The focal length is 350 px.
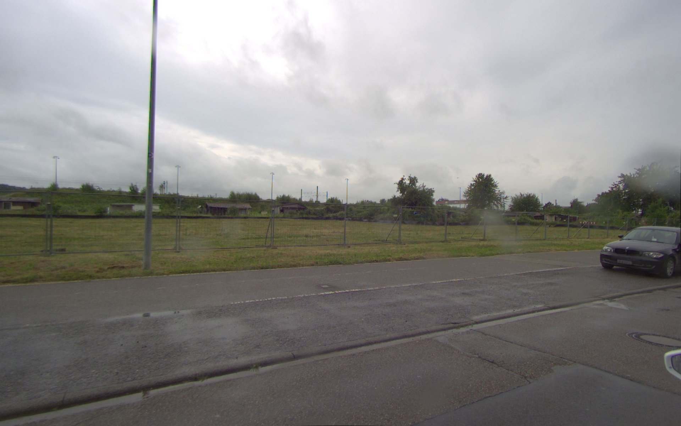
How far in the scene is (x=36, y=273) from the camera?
275 inches

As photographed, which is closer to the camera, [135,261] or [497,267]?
[135,261]

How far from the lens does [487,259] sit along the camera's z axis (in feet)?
37.1

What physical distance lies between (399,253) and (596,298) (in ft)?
19.4

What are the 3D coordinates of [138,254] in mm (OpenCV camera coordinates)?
(-5671, 1043, 9667)

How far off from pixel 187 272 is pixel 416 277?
17.0ft

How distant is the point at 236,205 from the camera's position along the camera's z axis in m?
70.3

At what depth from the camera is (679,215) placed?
4839cm

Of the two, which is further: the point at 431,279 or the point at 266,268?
the point at 266,268

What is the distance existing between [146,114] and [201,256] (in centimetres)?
385

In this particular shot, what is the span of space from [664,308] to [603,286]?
1804 mm

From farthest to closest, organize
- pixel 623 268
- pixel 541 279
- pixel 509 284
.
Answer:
1. pixel 623 268
2. pixel 541 279
3. pixel 509 284

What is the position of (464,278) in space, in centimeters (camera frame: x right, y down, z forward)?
(287, 143, 828)

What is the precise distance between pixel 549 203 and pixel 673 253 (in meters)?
77.6

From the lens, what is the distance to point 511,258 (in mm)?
11589

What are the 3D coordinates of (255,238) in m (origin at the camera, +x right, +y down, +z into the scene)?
(-4.13, 1.02, 16.39)

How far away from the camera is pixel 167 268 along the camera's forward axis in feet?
26.6

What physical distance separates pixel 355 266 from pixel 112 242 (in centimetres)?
966

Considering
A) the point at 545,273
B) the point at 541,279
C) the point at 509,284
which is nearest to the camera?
the point at 509,284

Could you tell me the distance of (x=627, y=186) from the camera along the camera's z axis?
67.3m

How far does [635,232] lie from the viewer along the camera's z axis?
10538 mm

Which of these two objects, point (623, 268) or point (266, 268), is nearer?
point (266, 268)

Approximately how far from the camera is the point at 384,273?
8508 millimetres
